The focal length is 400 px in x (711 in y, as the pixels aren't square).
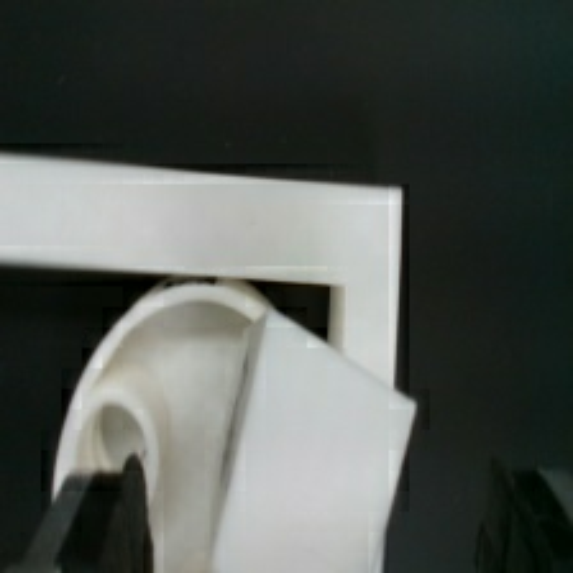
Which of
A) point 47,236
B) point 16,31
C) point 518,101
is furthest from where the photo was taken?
point 518,101

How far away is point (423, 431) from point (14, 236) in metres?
0.169

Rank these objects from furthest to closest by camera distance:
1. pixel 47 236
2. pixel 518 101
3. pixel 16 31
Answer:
pixel 518 101 → pixel 16 31 → pixel 47 236

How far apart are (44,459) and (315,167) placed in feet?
0.440

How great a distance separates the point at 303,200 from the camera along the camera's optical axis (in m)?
0.143

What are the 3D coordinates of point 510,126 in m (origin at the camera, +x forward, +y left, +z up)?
(0.178, -0.097, 0.038)

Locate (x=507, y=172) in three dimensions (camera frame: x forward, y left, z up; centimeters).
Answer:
(18.0, -9.6, 2.7)

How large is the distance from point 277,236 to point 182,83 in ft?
0.187

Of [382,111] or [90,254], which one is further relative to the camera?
[382,111]

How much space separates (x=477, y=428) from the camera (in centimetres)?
19.0

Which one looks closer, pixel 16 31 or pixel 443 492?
pixel 16 31

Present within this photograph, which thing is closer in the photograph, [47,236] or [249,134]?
[47,236]

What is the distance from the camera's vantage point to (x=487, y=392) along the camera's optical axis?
0.619 feet

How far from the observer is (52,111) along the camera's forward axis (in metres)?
0.160

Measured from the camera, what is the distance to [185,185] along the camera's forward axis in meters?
0.138

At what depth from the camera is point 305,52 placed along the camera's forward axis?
16.7cm

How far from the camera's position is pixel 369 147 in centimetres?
17.3

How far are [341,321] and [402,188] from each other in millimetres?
50

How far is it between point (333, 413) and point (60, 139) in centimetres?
13.5

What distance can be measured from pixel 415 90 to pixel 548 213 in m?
0.070

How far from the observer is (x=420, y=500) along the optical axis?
190 mm

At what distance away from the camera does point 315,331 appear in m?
0.178

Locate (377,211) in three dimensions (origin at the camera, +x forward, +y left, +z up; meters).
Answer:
(0.146, -0.031, 0.014)
